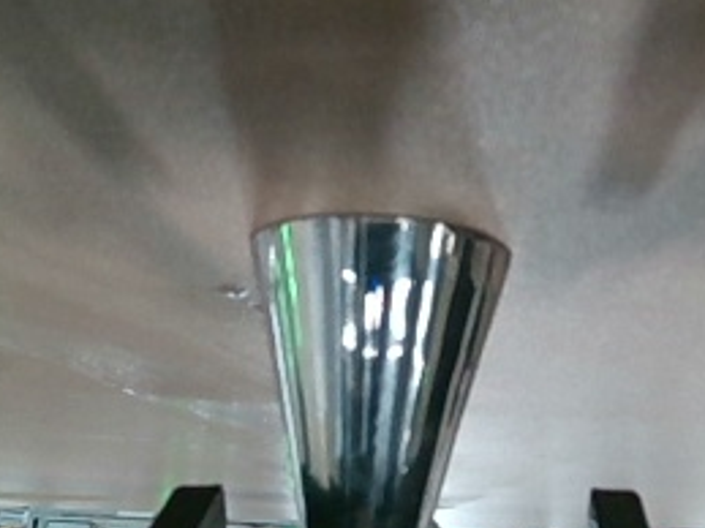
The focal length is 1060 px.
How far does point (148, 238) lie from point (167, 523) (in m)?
0.04

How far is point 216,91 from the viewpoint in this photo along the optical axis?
11.0 cm

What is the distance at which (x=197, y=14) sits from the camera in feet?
0.31

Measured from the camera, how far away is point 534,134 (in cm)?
11.6

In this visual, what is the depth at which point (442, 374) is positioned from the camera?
155mm

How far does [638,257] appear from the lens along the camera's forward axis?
6.26 inches

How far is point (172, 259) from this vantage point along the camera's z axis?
178mm

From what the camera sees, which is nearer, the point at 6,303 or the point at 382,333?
the point at 382,333

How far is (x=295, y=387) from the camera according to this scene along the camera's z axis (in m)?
0.16

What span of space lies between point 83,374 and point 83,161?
0.18 meters

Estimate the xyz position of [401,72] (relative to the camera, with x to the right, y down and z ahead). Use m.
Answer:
(0.005, -0.019, 0.104)

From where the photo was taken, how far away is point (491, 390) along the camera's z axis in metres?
0.29

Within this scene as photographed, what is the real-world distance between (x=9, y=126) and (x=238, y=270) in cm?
6.3

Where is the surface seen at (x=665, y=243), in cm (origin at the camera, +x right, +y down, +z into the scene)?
(4.6, -0.3, 15.2)

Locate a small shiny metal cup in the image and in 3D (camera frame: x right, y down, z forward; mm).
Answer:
(379,336), at (4, 10, 151)

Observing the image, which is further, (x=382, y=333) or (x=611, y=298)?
(x=611, y=298)

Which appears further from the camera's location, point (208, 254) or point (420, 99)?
point (208, 254)

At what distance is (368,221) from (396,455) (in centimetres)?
3.4
